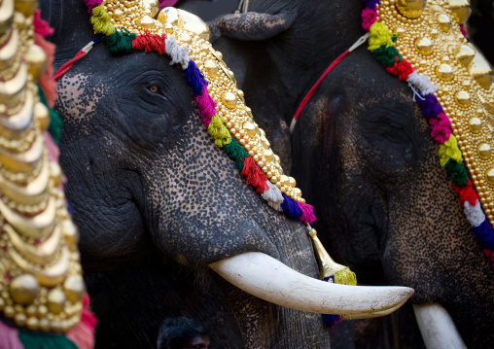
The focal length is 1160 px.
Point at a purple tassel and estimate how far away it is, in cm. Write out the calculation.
Location: (331, 317)
Edges: (330, 276), (332, 330)
Size in the image = √((332 - 330)² + (330 - 276)²) = 54 px
True size ≈ 16.0 cm
Depth = focal length × true size / size in the image = 1160 × 16.0 / 54 = 343.7 cm
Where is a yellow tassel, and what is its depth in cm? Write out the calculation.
Location: (330, 263)
Edges: (307, 227), (352, 285)
Size in the image = √((352 - 307)² + (285 - 227)²) = 73 px
True size ≈ 21.6 cm
Depth = focal length × true size / size in the image = 1160 × 21.6 / 73 = 343.2 cm
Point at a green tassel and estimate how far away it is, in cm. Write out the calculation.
Location: (52, 119)
Edges: (39, 87), (57, 143)
Size in the image = √((57 - 39)² + (143 - 87)²) = 59 px
True size ≈ 12.8 cm
Depth = focal length × true size / size in the image = 1160 × 12.8 / 59 = 251.7 cm
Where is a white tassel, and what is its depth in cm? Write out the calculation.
Location: (422, 83)
Edges: (408, 75), (436, 90)
Size in the image = √((436 - 408)² + (90 - 75)²) = 32 px
True size ≈ 11.4 cm
Depth = focal length × true size / size in the image = 1160 × 11.4 / 32 = 413.2 cm
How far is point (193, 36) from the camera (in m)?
3.457
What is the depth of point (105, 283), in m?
4.196
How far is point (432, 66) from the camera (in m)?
4.240
